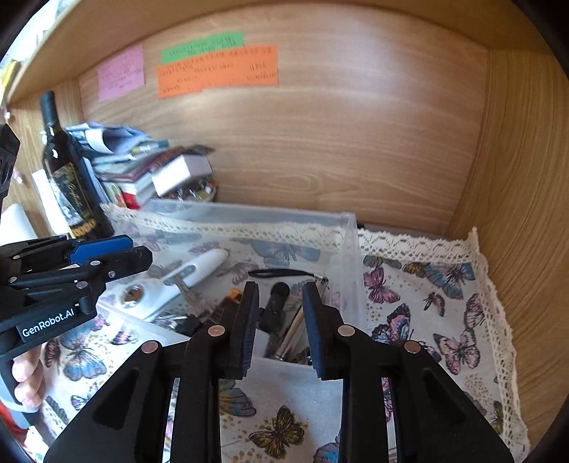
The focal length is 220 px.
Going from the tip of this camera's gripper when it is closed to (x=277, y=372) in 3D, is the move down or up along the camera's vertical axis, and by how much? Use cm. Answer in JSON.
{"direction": "down", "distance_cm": 8.0}

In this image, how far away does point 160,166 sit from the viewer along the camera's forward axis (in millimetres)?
280

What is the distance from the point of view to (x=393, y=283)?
23.4 cm

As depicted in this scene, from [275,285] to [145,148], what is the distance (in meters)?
0.293

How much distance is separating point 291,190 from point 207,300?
21.3 cm

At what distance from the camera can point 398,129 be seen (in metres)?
0.248

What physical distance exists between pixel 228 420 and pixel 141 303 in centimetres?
13.1

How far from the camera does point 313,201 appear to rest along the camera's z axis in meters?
0.352

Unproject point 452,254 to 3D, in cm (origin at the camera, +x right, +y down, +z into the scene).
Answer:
(24.8, 2.5, 24.3)

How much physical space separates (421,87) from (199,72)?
1.047ft

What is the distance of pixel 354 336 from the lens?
73mm

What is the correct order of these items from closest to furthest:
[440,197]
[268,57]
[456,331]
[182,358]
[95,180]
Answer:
[182,358] → [456,331] → [268,57] → [95,180] → [440,197]

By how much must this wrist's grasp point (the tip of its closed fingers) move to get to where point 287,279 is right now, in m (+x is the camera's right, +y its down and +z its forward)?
(0.008, 0.012, 0.118)

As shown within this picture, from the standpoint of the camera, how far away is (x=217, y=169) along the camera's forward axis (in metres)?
0.350

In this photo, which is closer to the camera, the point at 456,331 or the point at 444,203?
the point at 456,331

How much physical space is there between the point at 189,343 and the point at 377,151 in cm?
31.6

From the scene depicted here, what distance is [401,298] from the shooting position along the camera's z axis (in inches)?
8.55

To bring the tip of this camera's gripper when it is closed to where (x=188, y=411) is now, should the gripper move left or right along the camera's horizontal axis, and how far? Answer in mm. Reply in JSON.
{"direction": "left", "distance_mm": 25}

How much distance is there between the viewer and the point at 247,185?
0.357 m

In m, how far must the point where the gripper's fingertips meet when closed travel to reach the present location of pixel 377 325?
0.129

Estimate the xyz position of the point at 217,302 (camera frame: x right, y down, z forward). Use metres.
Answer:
(-0.066, 0.070, 0.222)

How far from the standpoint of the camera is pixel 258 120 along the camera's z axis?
0.287 meters

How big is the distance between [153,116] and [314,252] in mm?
358

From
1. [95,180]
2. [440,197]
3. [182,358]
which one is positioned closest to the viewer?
[182,358]

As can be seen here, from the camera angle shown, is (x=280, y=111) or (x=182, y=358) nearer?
(x=182, y=358)

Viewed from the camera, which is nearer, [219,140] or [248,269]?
[248,269]

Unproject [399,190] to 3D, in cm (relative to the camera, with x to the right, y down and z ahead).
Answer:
(18.9, -7.3, 30.3)
